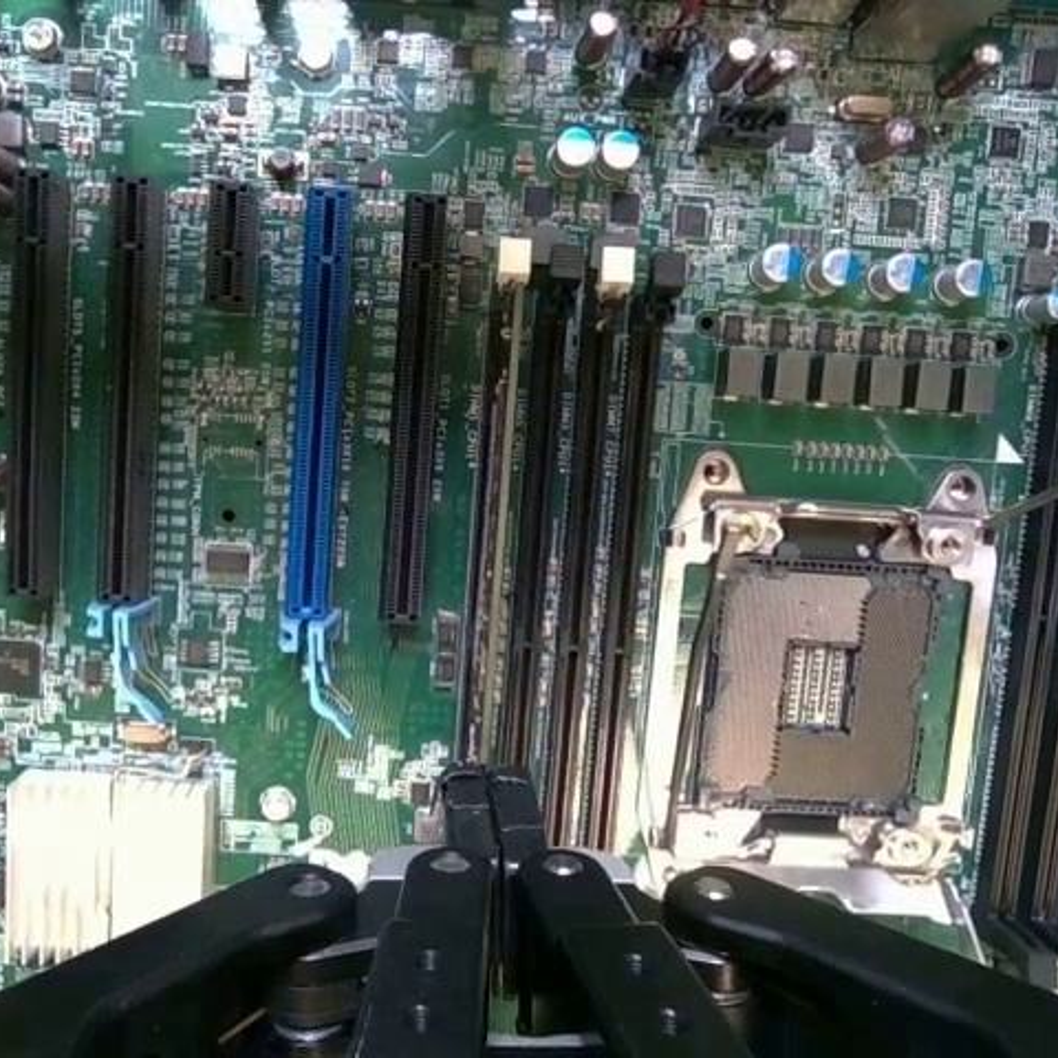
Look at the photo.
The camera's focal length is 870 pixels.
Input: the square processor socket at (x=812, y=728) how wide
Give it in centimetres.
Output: Close to 5 centimetres.
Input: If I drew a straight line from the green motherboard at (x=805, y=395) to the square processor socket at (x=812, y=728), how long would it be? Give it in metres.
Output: Straight line: 0.07 metres.
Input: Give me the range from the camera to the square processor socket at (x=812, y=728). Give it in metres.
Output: It's about 0.20 metres away.
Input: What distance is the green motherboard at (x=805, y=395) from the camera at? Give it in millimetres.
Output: 184 millimetres or so.
